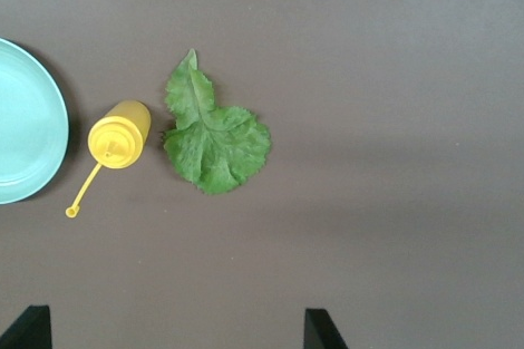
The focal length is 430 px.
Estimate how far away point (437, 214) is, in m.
0.548
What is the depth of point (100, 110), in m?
0.512
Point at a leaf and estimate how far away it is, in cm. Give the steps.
Position in the image: (215, 145)
Opposite edges: (166, 91), (248, 177)
Size in pixels = sqrt((248 - 166)^2 + (177 - 91)^2) = 119 px
Actual size: about 14.2 cm
Distance = focal length * actual size / size in pixels = 430 * 14.2 / 119 = 51.3 cm
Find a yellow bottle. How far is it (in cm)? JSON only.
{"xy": [116, 137], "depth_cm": 36.6}
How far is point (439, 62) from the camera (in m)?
0.498
